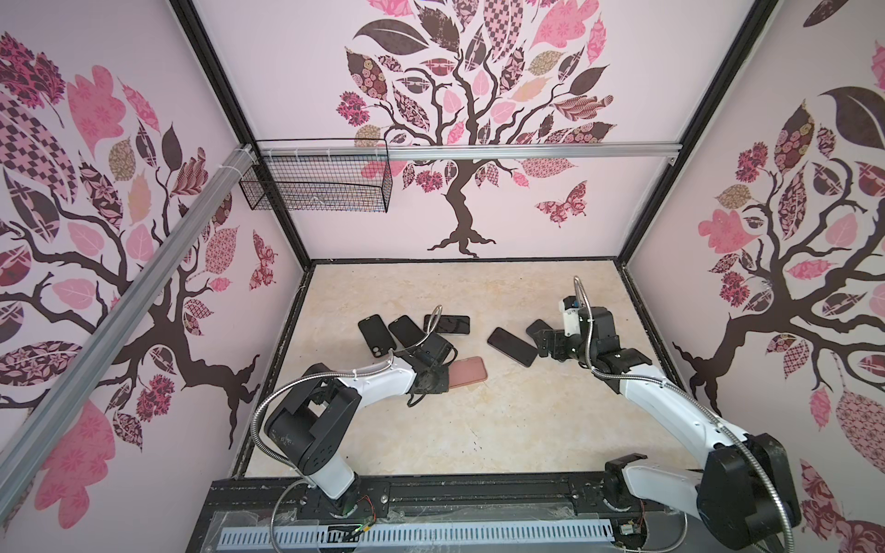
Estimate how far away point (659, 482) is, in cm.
56.3
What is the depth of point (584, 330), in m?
0.685
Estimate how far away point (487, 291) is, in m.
1.146
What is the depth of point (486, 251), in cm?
124.8
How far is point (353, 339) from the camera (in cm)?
102.5
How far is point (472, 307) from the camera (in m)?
1.105
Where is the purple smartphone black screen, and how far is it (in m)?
(514, 346), 1.017 m
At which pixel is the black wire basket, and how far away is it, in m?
(294, 174), 0.968 m
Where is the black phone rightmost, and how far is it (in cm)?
(538, 326), 105.3 cm
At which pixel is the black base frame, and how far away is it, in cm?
(579, 497), 75.1 cm
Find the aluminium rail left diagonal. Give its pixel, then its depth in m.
(189, 236), 0.674 m
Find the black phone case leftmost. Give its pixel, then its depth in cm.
(374, 332), 103.5 cm
